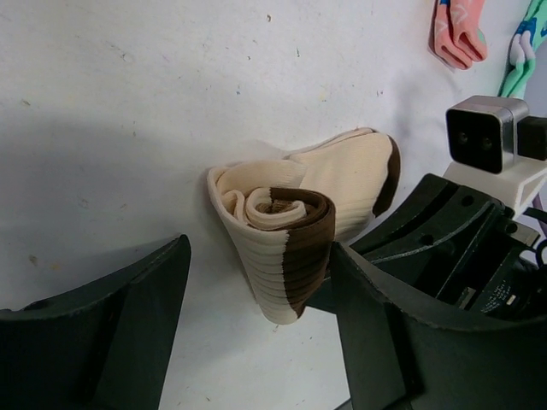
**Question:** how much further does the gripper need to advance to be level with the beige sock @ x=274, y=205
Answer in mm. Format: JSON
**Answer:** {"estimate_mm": 22}

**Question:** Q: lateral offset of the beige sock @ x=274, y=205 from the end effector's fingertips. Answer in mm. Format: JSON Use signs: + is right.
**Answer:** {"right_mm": 7}

